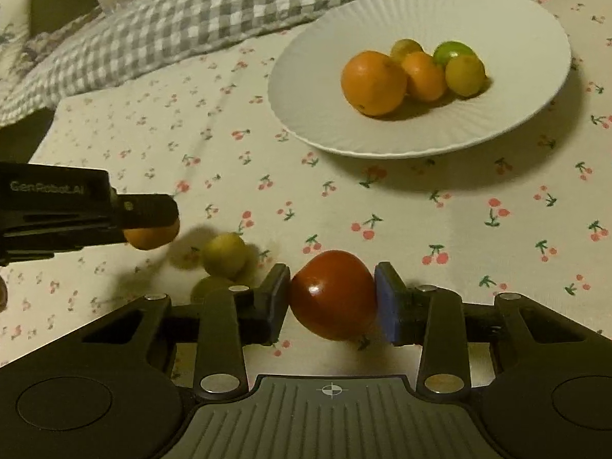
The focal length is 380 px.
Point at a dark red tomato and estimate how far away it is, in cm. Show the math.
Pixel: (333, 289)
Edges: (332, 250), (332, 340)
Size in the image = 340 - 250 = 90 px
Real size ≈ 3.2 cm
Depth = focal length × real size / size in the image = 380 × 3.2 / 90 = 13.5 cm
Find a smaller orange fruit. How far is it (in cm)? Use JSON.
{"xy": [428, 80], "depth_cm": 23.9}
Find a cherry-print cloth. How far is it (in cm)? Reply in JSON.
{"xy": [604, 210], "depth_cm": 16.2}
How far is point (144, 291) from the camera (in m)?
0.225
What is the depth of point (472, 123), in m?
0.203
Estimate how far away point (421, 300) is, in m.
0.096
